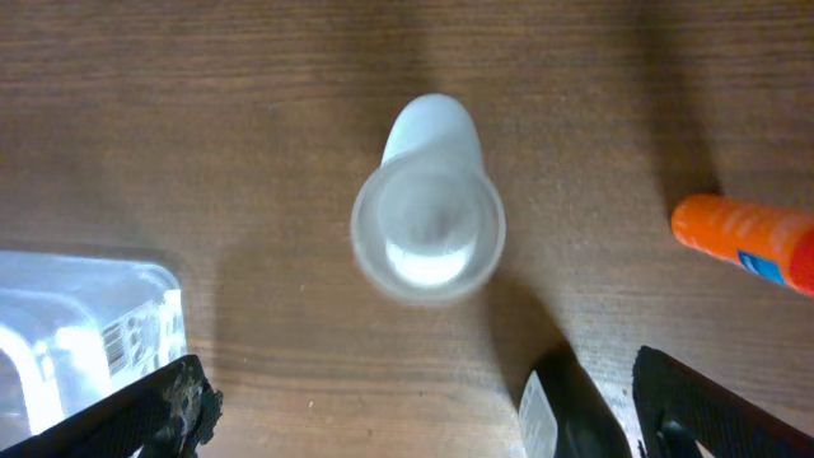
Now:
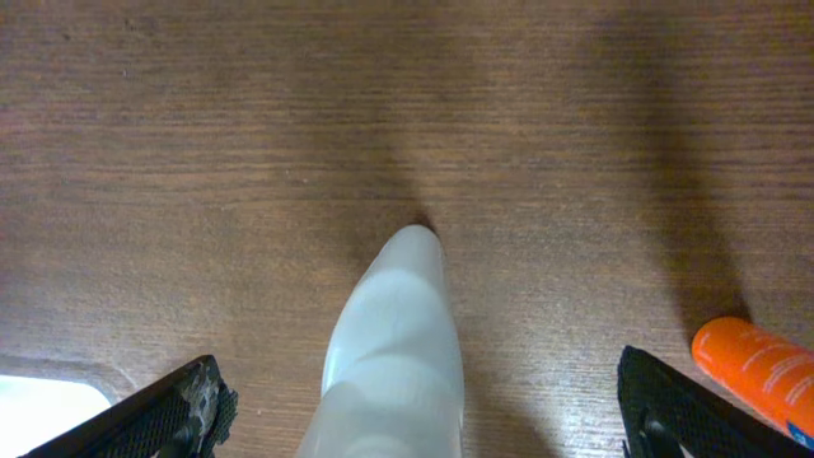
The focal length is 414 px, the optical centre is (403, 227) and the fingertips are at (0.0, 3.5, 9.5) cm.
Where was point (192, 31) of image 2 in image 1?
out of view
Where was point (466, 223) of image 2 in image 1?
[479, 115]
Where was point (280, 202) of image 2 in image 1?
[319, 101]
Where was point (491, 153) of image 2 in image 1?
[501, 52]
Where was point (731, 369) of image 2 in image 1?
[700, 227]
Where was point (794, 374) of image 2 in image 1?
[746, 216]
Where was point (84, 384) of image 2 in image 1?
[154, 265]
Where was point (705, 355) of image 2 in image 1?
[681, 223]
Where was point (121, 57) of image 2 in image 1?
out of view
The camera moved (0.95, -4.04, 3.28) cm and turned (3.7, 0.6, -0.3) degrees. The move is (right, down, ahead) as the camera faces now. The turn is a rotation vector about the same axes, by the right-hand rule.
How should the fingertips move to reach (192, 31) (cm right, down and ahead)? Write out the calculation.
Match in image 1: out of view, so can't triangulate
Depth by eye ≈ 17.6 cm
Right of the camera = (x - centre x) × depth / focal length = (192 - 403) × 17.6 / 414 = -9.0 cm
Down from the camera = (y - centre y) × depth / focal length = (31 - 227) × 17.6 / 414 = -8.3 cm
From the fingertips = (right, down, depth) - fingertips = (-9.0, -8.3, 17.6) - (0.0, 3.5, 9.5) = (-9.0, -11.8, 8.1) cm
If I closed now, would that point be between the fingertips? no
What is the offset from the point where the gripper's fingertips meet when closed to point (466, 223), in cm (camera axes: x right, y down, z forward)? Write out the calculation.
Match in image 1: (479, 115)
Lens distortion: small
Corrected for the turn = (479, 115) rotated by (-3.7, -0.6, 0.3) degrees = (474, 144)
Shift in y = 144 - 223 = -79 px
Pixels from centre = 144 - 227 = -83 px
Depth = (focal length × move down - pixels from centre × move ahead) / shift = (414 × (-4.04) - (-83) × 3.28) / (-79) = (-1672.56 - (-272.24)) / (-79) = -1400.32 / (-79) = 17.7 cm
Right of the camera = (x - centre x) × depth / focal length = (466 - 403) × 17.7 / 414 = 2.7 cm
Down from the camera = (y - centre y) × depth / focal length = (223 - 227) × 17.7 / 414 = -0.2 cm
From the fingertips = (right, down, depth) - fingertips = (2.7, -0.2, 17.7) - (0.0, 3.5, 9.5) = (2.7, -3.7, 8.2) cm
If I closed now, would that point be between the fingertips? no
